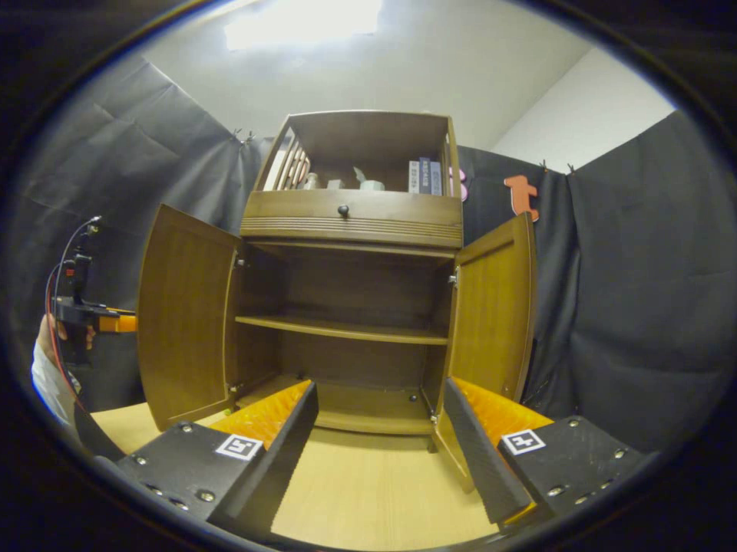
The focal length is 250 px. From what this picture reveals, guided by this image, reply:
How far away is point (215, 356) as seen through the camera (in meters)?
0.474

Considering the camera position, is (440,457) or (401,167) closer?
(440,457)

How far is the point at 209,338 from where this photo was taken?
1.515 feet

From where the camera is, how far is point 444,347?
617 millimetres

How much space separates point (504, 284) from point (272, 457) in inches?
14.07

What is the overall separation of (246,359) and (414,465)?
0.567 meters

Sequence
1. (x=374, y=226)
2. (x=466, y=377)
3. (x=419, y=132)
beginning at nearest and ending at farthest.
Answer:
(x=466, y=377)
(x=374, y=226)
(x=419, y=132)

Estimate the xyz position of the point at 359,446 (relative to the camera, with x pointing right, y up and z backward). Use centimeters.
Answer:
(-3.0, -52.2, -51.0)

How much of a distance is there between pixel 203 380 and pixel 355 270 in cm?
64.9

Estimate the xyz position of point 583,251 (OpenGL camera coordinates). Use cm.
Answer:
(106.4, 14.7, -86.7)

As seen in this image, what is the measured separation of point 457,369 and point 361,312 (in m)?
0.487

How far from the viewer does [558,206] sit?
980 millimetres

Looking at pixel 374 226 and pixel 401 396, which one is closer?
pixel 374 226

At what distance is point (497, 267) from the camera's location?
1.149ft

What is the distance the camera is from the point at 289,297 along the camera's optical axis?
891 mm

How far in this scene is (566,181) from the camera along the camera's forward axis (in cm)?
98.6

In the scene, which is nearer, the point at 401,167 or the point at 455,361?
the point at 455,361

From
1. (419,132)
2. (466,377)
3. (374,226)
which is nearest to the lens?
(466,377)

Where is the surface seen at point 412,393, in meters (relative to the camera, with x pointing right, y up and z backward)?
(0.164, -0.506, -0.819)

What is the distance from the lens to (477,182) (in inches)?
40.88

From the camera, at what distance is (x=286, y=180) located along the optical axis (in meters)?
0.819

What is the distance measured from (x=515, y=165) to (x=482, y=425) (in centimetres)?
146.4

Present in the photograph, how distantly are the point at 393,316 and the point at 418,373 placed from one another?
0.928ft
